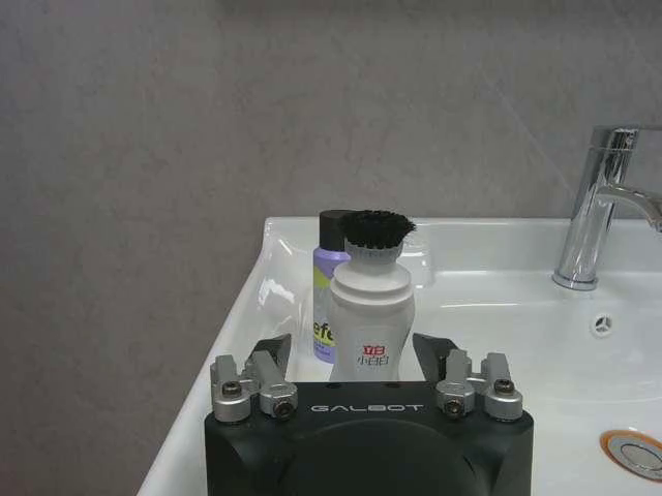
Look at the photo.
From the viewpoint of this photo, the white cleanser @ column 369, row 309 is 17.7 centimeters away.
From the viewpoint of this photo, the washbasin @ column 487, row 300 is 47.4 centimeters away.
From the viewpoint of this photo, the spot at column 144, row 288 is 57.1 centimeters away.
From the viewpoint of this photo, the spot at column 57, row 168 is 51.6 centimeters away.
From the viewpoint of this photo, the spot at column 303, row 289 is 48.6 centimeters away.
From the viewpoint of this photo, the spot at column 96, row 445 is 65.5 centimeters away.
